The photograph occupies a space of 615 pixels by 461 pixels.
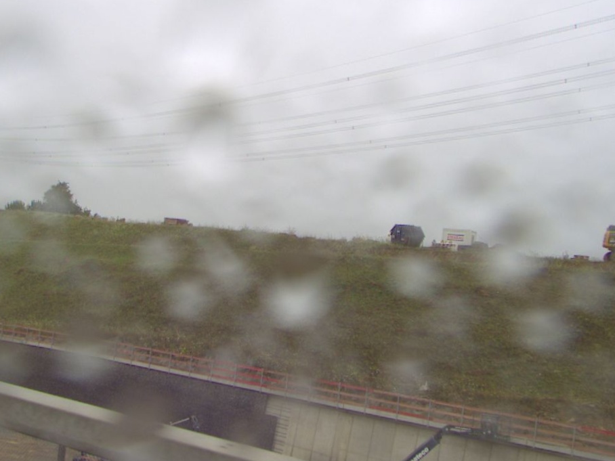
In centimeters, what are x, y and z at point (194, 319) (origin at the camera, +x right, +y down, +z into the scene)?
(-923, 701, 5366)

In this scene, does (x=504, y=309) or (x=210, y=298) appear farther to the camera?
(x=210, y=298)

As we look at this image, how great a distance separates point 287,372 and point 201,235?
3194 centimetres

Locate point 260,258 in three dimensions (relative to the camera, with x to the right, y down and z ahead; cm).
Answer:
(-437, 247, 6129)

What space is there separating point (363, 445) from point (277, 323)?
14.3 meters

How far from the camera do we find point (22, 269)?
3363 millimetres

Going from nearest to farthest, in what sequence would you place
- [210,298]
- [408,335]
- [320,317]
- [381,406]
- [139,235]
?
[381,406], [408,335], [320,317], [210,298], [139,235]

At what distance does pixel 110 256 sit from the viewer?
69.2 metres

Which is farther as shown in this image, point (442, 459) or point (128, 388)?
point (128, 388)

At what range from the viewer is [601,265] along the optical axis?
2088 inches

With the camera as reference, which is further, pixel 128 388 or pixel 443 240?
pixel 443 240

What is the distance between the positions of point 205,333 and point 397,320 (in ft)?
48.1

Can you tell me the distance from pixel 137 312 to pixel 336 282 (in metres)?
17.5

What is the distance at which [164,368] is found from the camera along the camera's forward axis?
45721mm

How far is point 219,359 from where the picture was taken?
48.4 meters

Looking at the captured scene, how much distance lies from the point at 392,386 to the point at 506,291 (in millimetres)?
12345

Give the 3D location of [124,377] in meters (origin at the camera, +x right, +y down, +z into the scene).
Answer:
(-13.51, 10.42, 47.62)

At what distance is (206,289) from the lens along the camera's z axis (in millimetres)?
57863

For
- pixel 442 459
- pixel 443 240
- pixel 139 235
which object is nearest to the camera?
pixel 442 459

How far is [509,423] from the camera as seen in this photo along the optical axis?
34979mm

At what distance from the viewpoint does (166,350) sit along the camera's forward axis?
1992 inches

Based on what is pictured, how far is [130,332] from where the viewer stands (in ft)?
176

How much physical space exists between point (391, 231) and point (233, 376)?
33291 millimetres
